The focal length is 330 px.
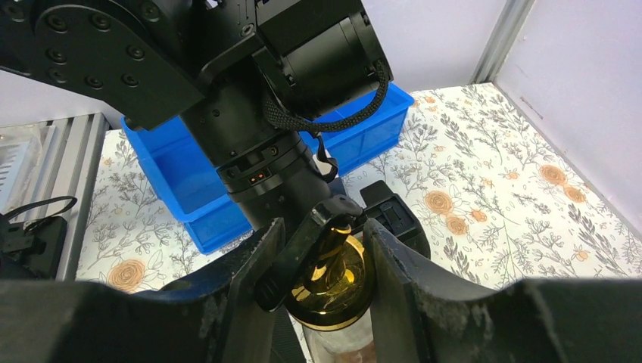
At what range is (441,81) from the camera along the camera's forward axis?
67.9 centimetres

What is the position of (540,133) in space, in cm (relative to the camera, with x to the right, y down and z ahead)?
(37.6, -9.0, 56.3)

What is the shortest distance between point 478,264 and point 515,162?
0.680ft

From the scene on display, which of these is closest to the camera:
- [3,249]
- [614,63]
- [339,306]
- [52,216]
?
[339,306]

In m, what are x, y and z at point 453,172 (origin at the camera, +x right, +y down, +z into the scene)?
(0.197, -0.020, 0.496)

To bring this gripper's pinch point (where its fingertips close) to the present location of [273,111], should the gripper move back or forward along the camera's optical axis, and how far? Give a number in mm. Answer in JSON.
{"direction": "forward", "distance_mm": 24}

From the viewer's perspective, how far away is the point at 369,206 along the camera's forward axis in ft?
0.73

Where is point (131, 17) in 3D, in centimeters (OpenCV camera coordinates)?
(-7.1, -6.2, 11.8)

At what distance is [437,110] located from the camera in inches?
23.03

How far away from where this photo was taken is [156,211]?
0.43 m

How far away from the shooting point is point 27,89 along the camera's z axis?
47.8 cm

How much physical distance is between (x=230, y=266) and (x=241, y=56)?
100mm

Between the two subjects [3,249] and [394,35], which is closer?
[3,249]

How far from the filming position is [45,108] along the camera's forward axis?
1.665 ft

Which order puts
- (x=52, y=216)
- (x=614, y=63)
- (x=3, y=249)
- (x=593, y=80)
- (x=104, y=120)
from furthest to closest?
(x=104, y=120) → (x=593, y=80) → (x=614, y=63) → (x=52, y=216) → (x=3, y=249)

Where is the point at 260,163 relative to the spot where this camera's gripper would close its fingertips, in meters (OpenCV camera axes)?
(-0.035, -0.030, 0.034)

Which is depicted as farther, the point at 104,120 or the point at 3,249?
the point at 104,120

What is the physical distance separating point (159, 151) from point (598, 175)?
2.184 feet

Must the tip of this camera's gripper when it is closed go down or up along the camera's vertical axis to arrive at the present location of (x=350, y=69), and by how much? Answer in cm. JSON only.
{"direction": "up", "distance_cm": 7.5}

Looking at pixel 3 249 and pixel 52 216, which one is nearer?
pixel 3 249

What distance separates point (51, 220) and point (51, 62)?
1.230ft

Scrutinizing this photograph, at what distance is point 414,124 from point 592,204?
0.28 metres

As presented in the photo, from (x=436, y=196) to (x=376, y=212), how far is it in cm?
27.6

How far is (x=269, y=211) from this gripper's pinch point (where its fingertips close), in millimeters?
54

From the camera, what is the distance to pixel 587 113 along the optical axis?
501 millimetres

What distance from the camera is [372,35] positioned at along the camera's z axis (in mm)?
151

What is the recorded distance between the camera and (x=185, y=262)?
15.18 inches
